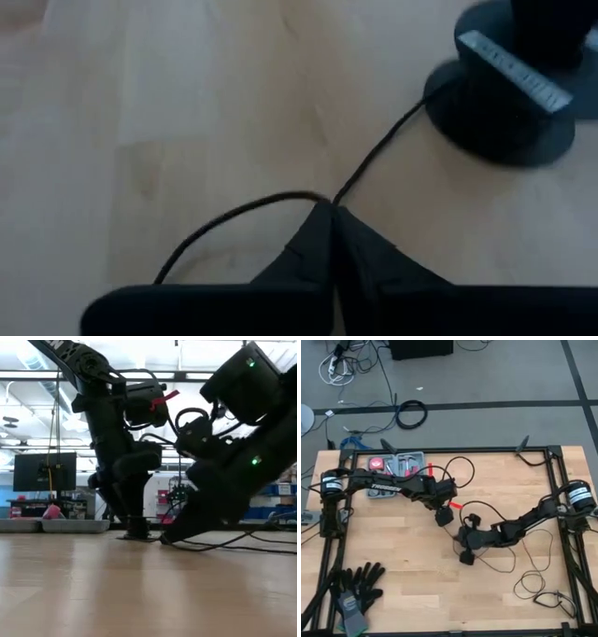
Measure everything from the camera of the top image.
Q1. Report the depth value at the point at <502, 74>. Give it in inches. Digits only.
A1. 4.1

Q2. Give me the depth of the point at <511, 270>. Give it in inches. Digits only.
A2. 4.0

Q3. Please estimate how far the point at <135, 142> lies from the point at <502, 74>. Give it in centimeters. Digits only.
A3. 13.8

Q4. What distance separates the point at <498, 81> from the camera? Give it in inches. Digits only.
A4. 4.2

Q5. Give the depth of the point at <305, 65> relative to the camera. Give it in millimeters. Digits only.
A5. 141

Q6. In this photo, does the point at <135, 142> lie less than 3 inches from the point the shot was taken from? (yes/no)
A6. no

